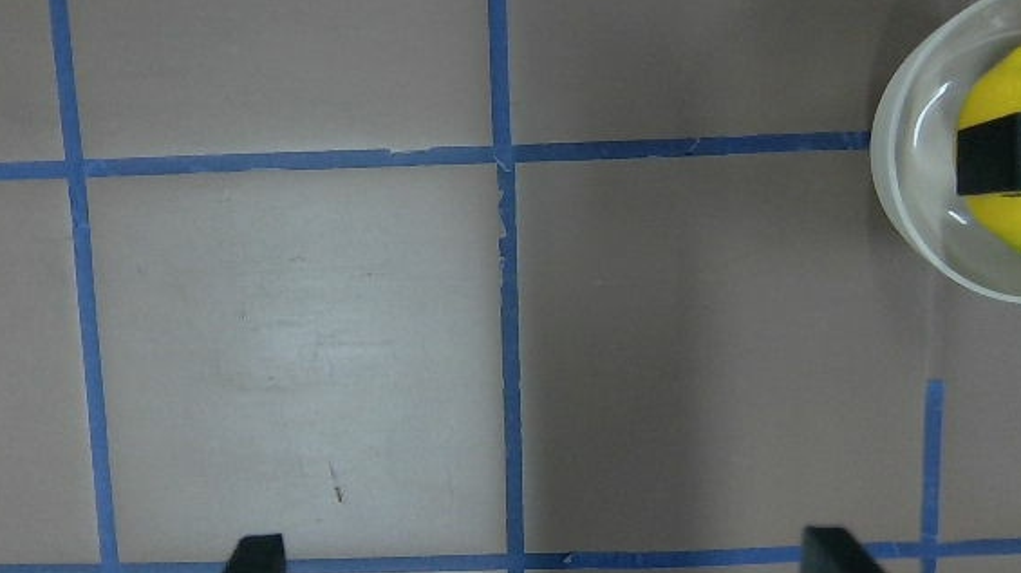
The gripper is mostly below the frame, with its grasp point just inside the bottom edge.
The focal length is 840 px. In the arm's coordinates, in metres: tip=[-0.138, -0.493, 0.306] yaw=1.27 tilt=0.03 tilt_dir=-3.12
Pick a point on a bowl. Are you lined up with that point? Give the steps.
Bowl: pixel (915, 122)
Where the gripper would land: (504, 301)
Error right in the picture ≈ 0.220 m
Error up in the picture ≈ 0.095 m
Picture right, in the arm's axes = (cos(yaw), sin(yaw)) = (cos(1.27), sin(1.27)) = (0.296, 0.955)
Picture up, in the arm's axes = (-sin(yaw), cos(yaw)) = (-0.955, 0.296)
Move = error right × picture right + error up × picture up = 0.220 × (0.296, 0.955) + 0.095 × (-0.955, 0.296) = (-0.026, 0.238) m
Goal = tip + move = (-0.138, -0.493) + (-0.026, 0.238) = (-0.164, -0.255) m
Length of the move = √((-0.026)² + 0.238²) = 0.239 m
Lined up (within 0.02 m)? 0.239 ≥ 0.02, so no
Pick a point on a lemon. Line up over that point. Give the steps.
Lemon: pixel (1012, 89)
Where the gripper would land: (504, 301)
Error right in the picture ≈ 0.242 m
Error up in the picture ≈ 0.108 m
Picture right, in the arm's axes = (cos(yaw), sin(yaw)) = (cos(1.27), sin(1.27)) = (0.296, 0.955)
Picture up, in the arm's axes = (-sin(yaw), cos(yaw)) = (-0.955, 0.296)
Move = error right × picture right + error up × picture up = 0.242 × (0.296, 0.955) + 0.108 × (-0.955, 0.296) = (-0.032, 0.263) m
Goal = tip + move = (-0.138, -0.493) + (-0.032, 0.263) = (-0.170, -0.230) m
Length of the move = √((-0.032)² + 0.263²) = 0.265 m
Lined up already (within 0.02 m)? 0.265 ≥ 0.02, so no
